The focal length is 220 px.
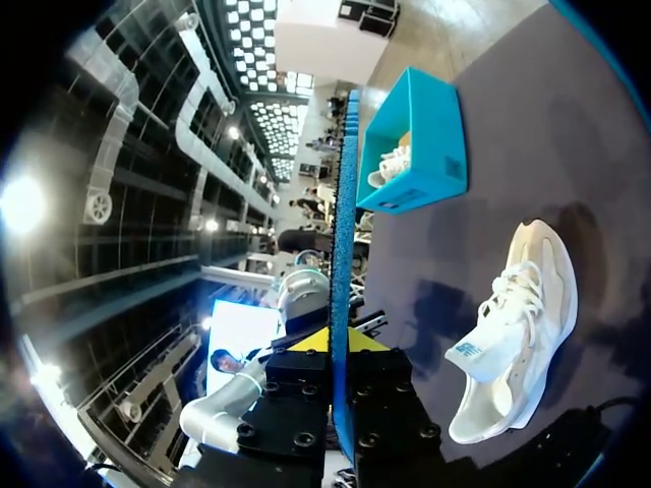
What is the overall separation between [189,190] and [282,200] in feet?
10.517

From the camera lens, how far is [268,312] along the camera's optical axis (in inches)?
72.90

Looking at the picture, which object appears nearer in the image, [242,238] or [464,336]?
[464,336]

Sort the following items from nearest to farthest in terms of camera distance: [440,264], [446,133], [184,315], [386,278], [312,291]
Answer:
[312,291]
[446,133]
[440,264]
[386,278]
[184,315]

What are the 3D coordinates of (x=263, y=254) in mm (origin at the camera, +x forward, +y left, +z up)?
(7167, 2651, -160)

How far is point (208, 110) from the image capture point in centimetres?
433.3

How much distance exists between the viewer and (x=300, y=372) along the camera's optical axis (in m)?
0.070

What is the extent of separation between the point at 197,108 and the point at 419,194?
6447 mm

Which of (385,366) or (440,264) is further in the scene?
(440,264)

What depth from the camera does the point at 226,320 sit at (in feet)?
5.631

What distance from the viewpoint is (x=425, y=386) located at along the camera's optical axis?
38.8 cm

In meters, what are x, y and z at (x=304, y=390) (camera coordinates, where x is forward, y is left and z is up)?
(0.066, 0.013, -0.052)

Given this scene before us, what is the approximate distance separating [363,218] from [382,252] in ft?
5.699

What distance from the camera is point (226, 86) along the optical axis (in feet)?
14.961

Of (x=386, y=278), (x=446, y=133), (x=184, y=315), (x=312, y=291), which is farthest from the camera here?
(x=184, y=315)

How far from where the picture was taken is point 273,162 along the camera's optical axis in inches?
284.62

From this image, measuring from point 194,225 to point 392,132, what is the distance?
6600 millimetres

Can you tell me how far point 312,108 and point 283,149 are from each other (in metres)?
1.938

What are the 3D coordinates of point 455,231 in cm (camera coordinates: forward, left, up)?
(40.1, -24.1, 3.9)

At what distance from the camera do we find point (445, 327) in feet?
1.267

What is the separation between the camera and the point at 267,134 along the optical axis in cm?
666.2

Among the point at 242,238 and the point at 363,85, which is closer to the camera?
the point at 363,85

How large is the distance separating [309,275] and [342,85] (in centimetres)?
682.8
